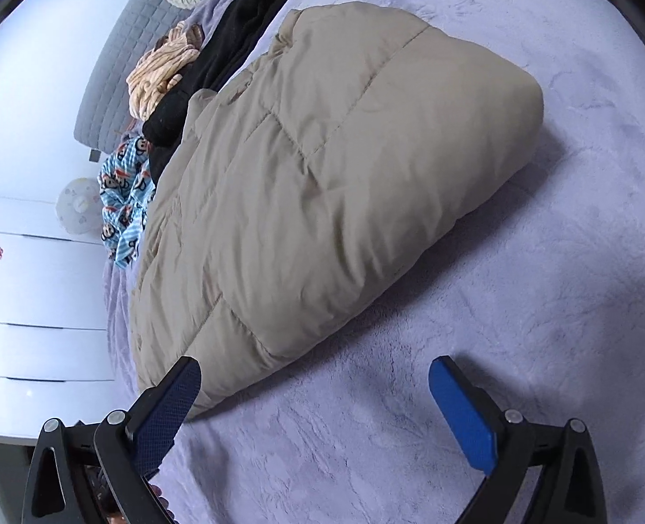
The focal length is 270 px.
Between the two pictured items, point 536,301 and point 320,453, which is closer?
point 536,301

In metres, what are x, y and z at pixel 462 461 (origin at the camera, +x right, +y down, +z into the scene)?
(0.071, 0.095, 0.094)

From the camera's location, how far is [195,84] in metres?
0.43

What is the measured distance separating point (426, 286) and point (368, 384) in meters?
0.07

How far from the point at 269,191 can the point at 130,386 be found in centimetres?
80.9

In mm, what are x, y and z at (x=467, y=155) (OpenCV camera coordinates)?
(49, -37, 78)

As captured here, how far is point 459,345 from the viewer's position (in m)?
0.11

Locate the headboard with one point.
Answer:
(117,55)

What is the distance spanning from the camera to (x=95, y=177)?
1482mm

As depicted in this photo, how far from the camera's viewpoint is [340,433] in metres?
0.15

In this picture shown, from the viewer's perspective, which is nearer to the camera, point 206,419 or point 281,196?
point 281,196

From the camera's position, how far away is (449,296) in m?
0.12

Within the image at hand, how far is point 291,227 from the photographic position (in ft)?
0.38

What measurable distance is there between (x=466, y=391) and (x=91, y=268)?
2.37 m

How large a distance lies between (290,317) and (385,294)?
5.4cm

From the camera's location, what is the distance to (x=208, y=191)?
0.18m

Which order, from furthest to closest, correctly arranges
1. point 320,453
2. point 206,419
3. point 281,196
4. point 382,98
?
point 206,419, point 320,453, point 281,196, point 382,98

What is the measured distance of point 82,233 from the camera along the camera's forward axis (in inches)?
60.40
